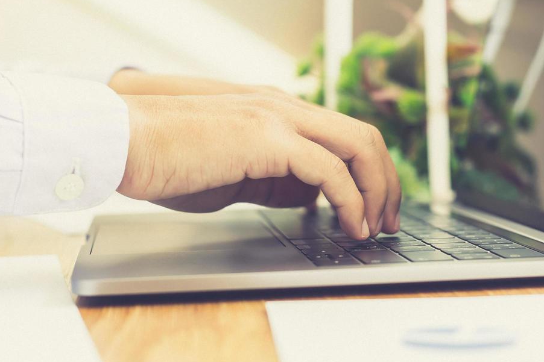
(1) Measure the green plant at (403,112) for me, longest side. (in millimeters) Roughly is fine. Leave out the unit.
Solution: 227
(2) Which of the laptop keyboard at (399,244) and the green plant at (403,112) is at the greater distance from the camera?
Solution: green plant
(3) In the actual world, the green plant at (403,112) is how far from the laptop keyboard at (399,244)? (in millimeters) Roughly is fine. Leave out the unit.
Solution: 325
